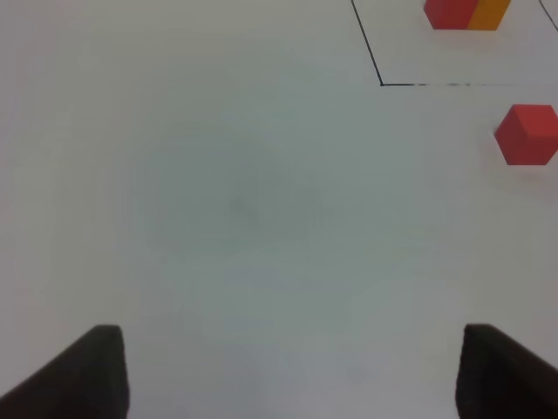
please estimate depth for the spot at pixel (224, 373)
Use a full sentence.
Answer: The estimated depth of the spot at pixel (224, 373) from the camera is 0.353 meters.
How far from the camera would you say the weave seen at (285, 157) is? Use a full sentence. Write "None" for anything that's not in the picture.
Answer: None
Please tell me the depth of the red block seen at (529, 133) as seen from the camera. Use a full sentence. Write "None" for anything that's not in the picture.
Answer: The distance between the camera and the red block seen at (529, 133) comes out to 0.462 meters.
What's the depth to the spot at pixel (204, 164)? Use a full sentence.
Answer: Along the camera's viewing axis, the spot at pixel (204, 164) is 0.463 meters out.
